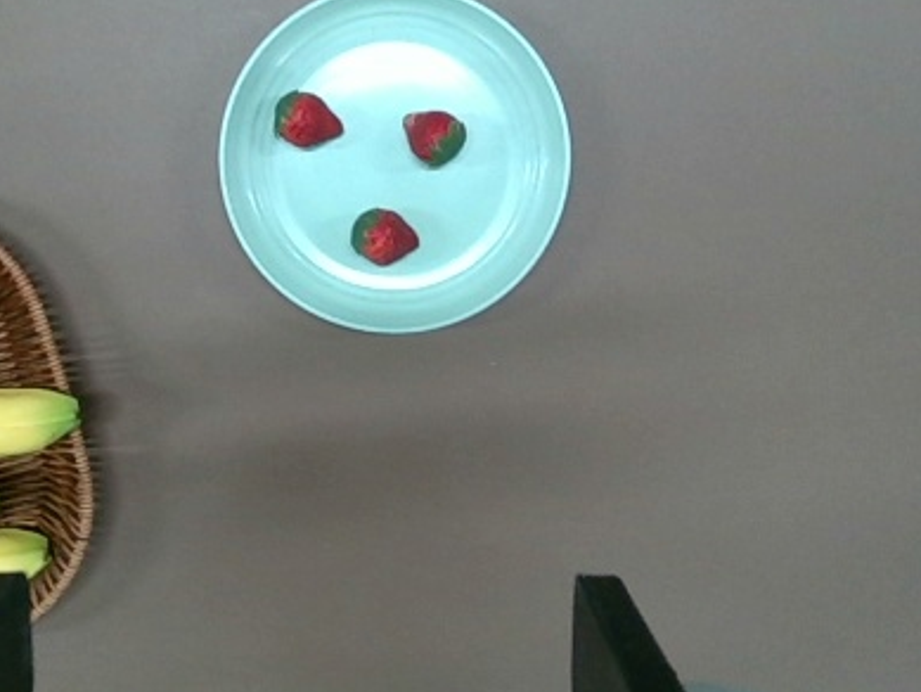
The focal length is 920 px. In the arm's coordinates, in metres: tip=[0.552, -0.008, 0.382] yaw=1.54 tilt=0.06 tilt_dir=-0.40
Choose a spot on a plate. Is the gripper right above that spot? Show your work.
Plate: pixel (510, 240)
Going straight down, the gripper lands at: (360, 258)
Gap right in the image ≈ 0.087 m
Gap up in the image ≈ 0.010 m
Image right, in the arm's axes = (cos(yaw), sin(yaw)) = (cos(1.54), sin(1.54)) = (0.031, 1.000)
Image up, in the arm's axes = (-sin(yaw), cos(yaw)) = (-1.000, 0.031)
Move = gap right · image right + gap up · image up = 0.087 · (0.031, 1.000) + 0.010 · (-1.000, 0.031) = (-0.007, 0.087) m
Goal = tip + move = (0.552, -0.008) + (-0.007, 0.087) = (0.545, 0.079) m
Length of the move = √((-0.007)² + 0.087²) = 0.087 m
Lined up (within 0.02 m)? 0.087 ≥ 0.02, so no
